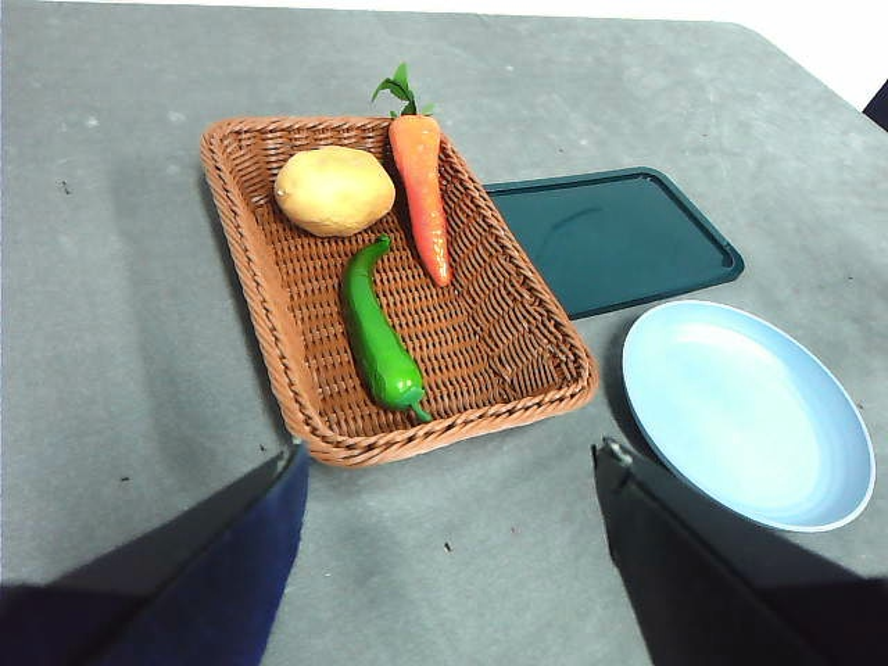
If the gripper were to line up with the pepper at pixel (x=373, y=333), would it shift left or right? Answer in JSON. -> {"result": "left"}
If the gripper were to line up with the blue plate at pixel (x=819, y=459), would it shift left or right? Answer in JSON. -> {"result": "right"}
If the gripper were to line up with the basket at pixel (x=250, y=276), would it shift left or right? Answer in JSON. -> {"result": "left"}
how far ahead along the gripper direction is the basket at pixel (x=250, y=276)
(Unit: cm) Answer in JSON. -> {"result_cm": 24.6}
